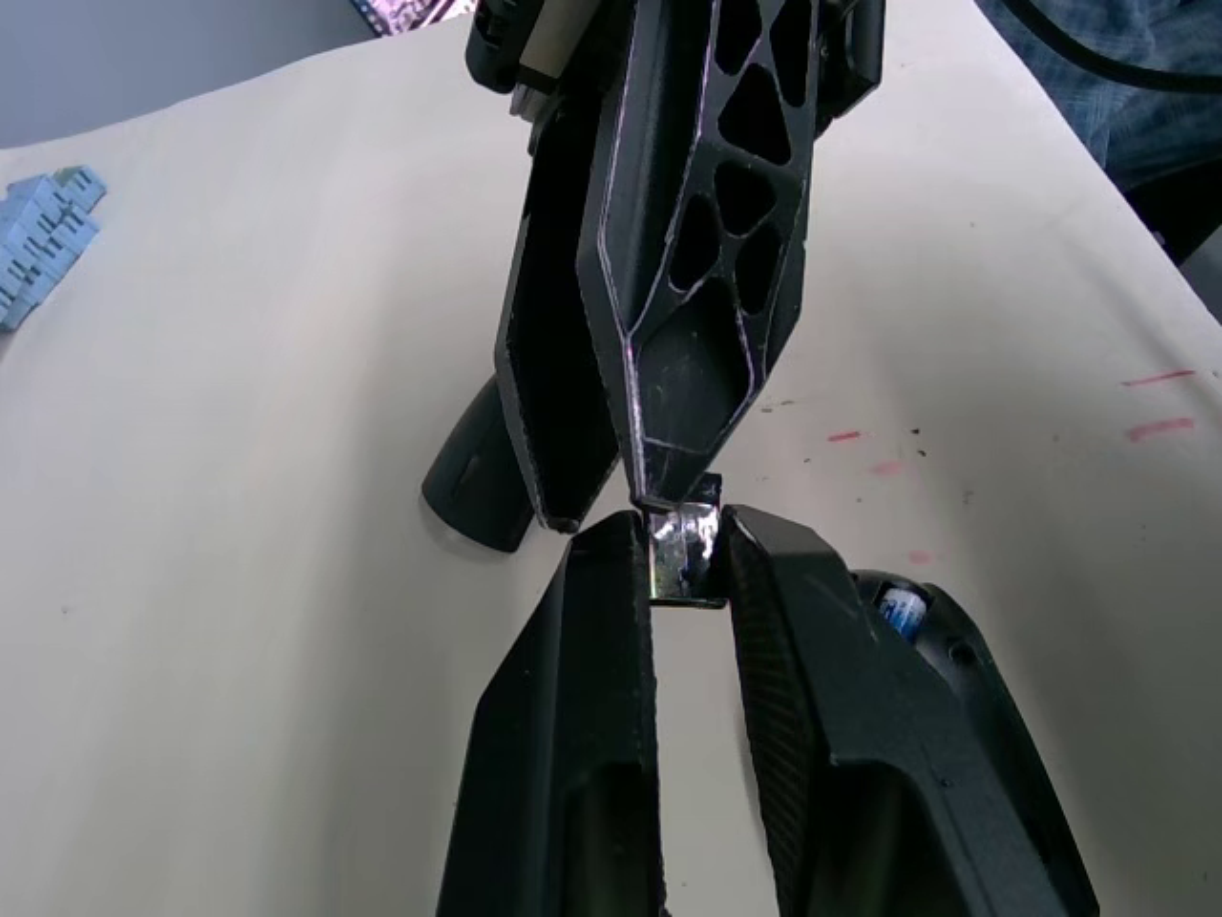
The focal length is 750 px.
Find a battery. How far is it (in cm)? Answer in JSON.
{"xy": [902, 606], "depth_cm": 21.4}
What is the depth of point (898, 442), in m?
0.266
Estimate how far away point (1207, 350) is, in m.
0.252
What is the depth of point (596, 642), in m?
0.071
